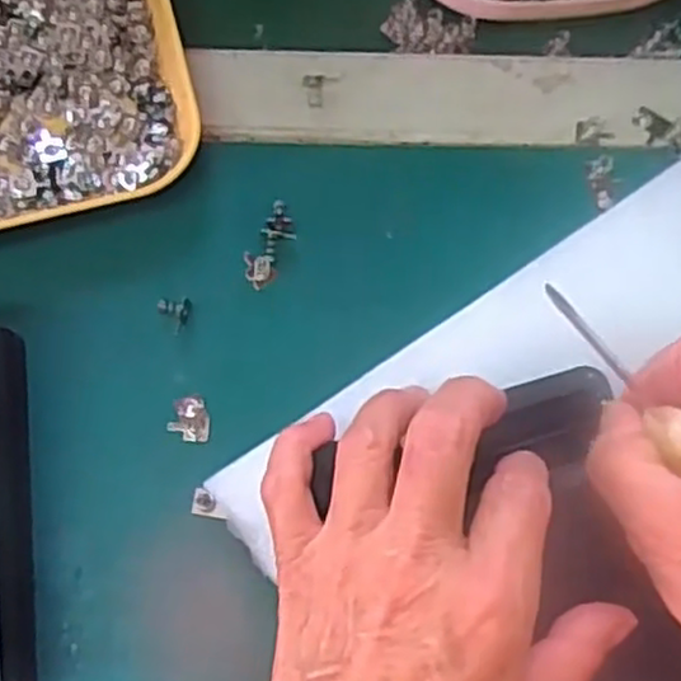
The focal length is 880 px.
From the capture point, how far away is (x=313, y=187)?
34.5 cm

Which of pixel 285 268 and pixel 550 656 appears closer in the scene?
pixel 550 656

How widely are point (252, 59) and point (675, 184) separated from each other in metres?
0.170

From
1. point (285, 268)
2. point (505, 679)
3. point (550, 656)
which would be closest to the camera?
point (505, 679)

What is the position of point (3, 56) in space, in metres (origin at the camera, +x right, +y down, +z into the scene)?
(-0.133, -0.112, 0.343)

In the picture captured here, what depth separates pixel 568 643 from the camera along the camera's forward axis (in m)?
0.273

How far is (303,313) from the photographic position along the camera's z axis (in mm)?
335

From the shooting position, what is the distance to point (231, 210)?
337 millimetres

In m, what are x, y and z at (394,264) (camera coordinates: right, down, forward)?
(0.020, -0.029, 0.344)

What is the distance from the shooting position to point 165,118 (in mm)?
342

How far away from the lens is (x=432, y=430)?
0.256 meters

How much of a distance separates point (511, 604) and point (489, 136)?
7.60 inches

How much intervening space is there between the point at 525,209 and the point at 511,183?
1.2cm

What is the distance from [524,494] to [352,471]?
0.050m

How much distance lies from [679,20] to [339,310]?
18.4cm

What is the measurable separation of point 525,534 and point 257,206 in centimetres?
16.0

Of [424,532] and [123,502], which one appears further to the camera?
[123,502]

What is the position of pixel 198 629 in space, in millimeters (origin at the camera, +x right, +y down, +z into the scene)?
(-50, 101, 301)

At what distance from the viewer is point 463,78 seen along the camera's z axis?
364mm

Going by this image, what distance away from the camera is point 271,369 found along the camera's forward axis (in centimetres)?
33.0

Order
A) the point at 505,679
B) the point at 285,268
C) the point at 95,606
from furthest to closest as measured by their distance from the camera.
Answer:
the point at 285,268
the point at 95,606
the point at 505,679

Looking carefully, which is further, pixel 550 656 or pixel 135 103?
pixel 135 103

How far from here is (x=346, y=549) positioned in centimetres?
25.7
